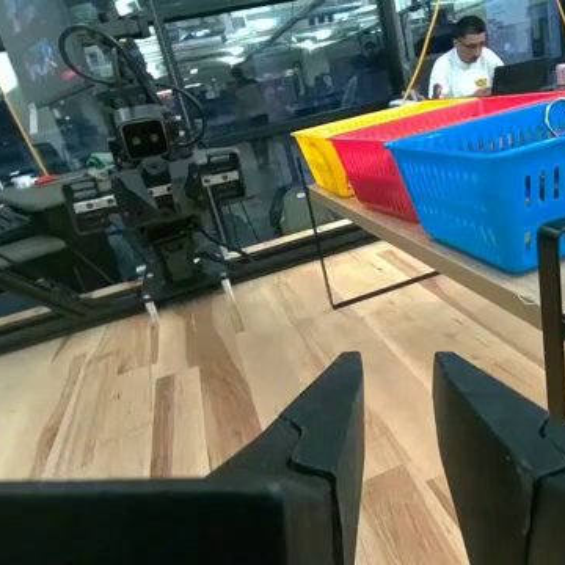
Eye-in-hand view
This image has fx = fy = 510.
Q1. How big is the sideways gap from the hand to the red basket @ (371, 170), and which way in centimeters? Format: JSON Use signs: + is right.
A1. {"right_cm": -0.4}

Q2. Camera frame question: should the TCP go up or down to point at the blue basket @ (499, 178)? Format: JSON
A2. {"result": "up"}

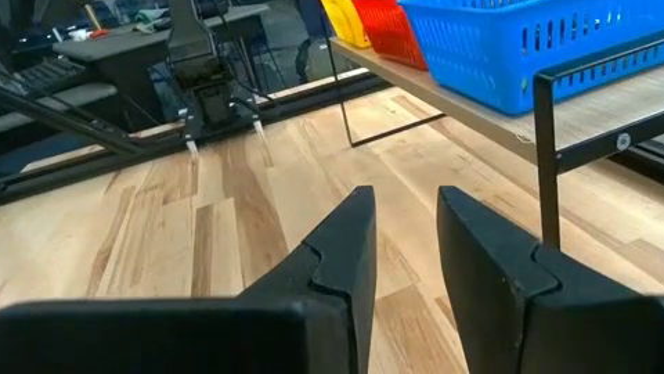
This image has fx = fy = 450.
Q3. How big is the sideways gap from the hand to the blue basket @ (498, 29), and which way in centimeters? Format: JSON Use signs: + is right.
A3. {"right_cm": 4.4}

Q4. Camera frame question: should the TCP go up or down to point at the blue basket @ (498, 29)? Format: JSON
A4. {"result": "up"}

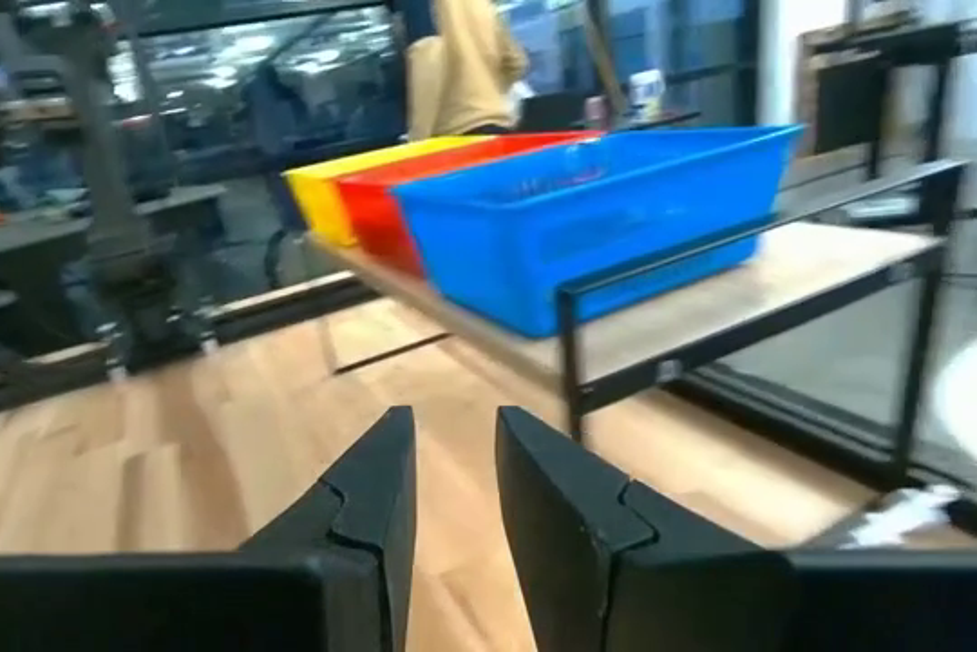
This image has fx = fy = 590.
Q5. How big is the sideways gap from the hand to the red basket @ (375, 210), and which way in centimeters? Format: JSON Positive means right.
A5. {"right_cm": -3.3}

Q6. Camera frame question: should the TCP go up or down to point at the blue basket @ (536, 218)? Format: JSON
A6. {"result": "up"}

